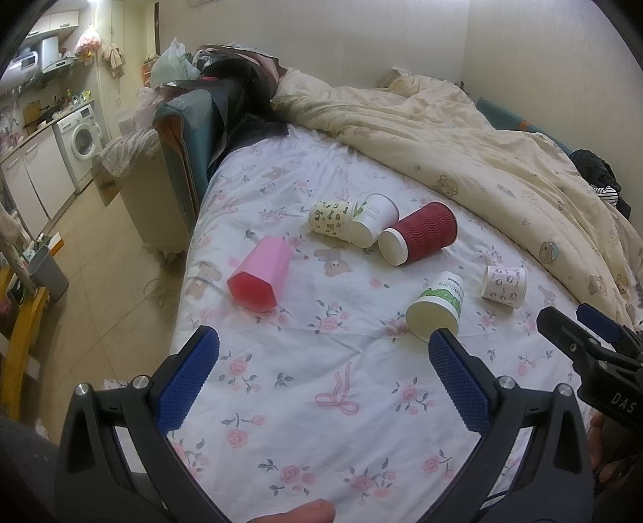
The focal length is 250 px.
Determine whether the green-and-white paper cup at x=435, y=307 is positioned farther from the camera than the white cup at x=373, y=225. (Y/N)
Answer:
N
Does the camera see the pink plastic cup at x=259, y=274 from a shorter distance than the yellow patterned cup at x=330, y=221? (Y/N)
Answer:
Y
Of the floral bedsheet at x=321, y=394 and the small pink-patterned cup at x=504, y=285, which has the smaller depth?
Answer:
The floral bedsheet, I think.
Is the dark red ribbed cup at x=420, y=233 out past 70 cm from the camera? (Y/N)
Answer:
N
